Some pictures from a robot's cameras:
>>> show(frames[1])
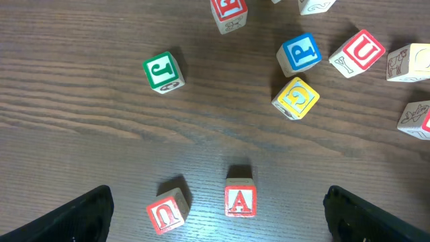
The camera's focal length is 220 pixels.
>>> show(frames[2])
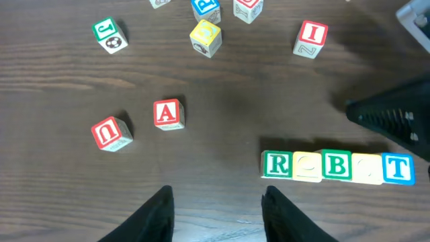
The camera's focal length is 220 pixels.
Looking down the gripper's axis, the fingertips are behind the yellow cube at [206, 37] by 0.22 metres.
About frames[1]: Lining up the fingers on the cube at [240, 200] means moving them 0.02 metres right and 0.09 metres down.
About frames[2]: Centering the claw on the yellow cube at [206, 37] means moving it 0.01 metres left and 0.05 metres up.
